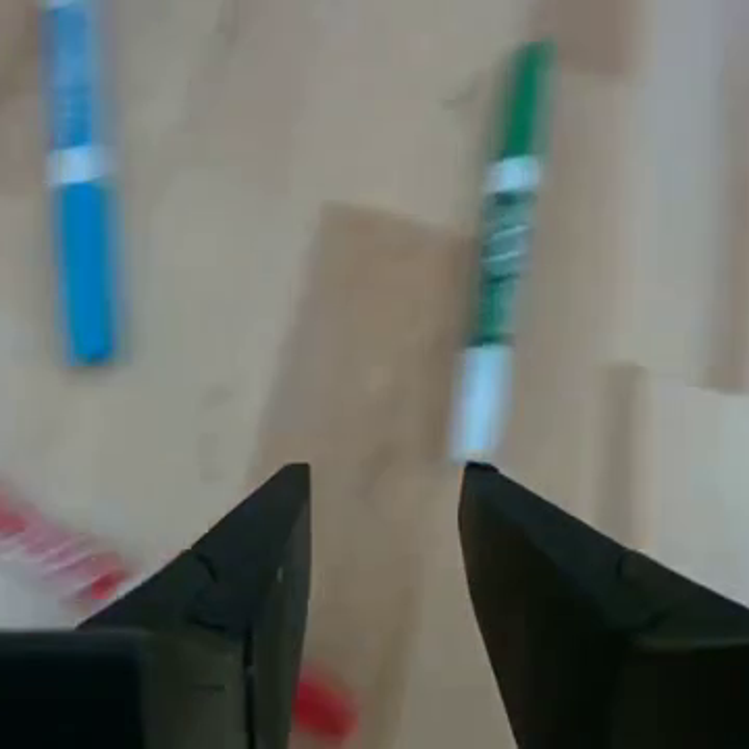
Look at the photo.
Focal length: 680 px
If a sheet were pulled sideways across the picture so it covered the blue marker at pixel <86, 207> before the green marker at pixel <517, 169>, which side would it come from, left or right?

left

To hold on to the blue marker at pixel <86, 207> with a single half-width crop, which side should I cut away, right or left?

right

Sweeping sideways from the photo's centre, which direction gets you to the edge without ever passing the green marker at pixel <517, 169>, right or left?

left

